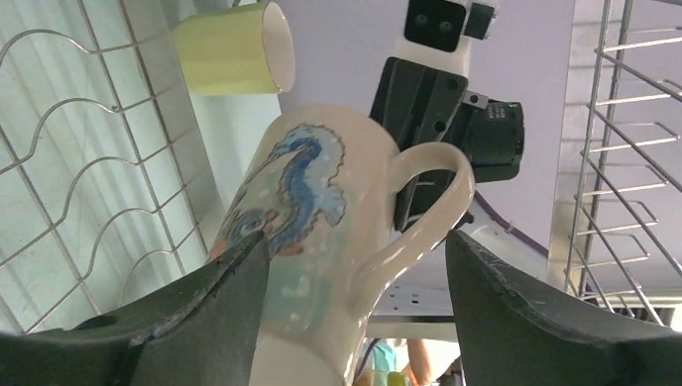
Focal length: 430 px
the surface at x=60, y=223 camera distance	24.5 cm.
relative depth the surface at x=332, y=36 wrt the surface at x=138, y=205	39.9 cm.
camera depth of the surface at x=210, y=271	10.5 cm.
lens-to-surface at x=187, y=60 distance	39.0 cm.
